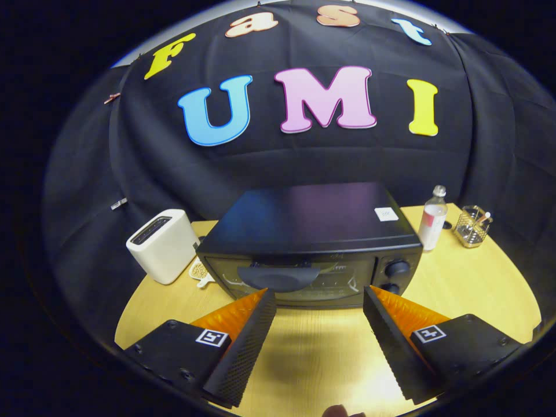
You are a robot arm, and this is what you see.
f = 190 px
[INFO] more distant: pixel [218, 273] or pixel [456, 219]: pixel [456, 219]
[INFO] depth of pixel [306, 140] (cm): 71.1
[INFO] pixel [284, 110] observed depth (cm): 65.8
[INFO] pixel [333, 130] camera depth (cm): 67.1
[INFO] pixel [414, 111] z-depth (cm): 54.7
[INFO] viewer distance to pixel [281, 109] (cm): 65.6
